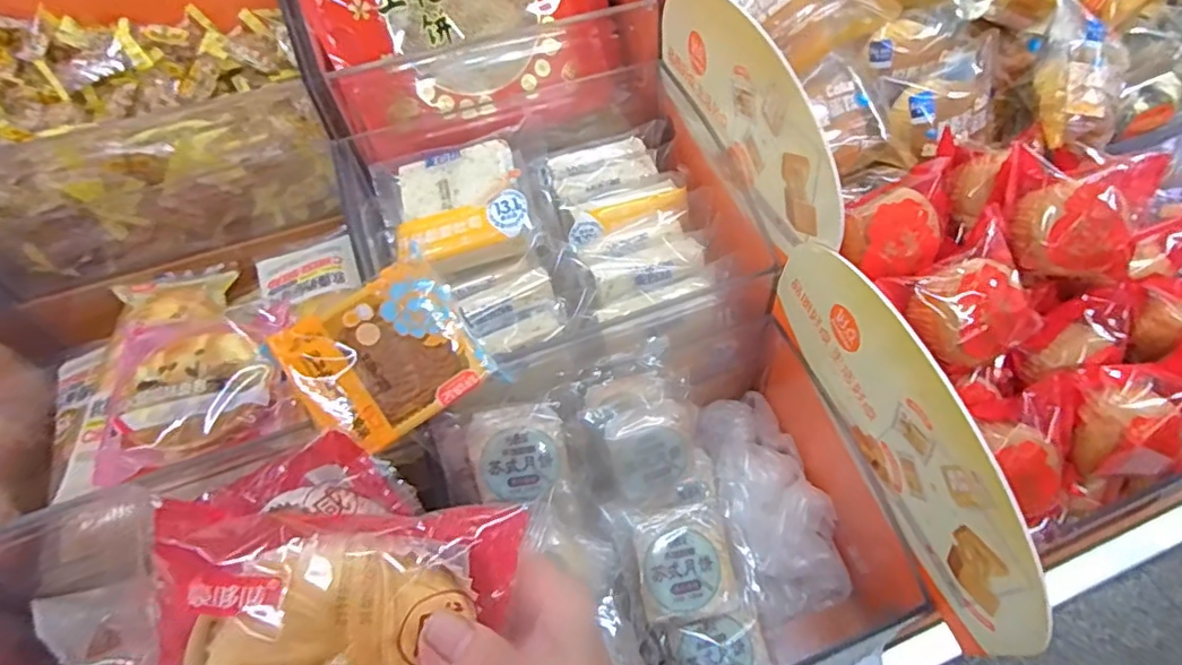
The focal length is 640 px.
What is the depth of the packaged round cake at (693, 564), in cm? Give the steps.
Edges: (671, 508), (695, 621)
Real size ≈ 8.5 cm
Size in the image = √((695 - 671)² + (621 - 508)²) = 116 px
Distance = focal length × real size / size in the image = 640 × 8.5 / 116 = 46.9 cm
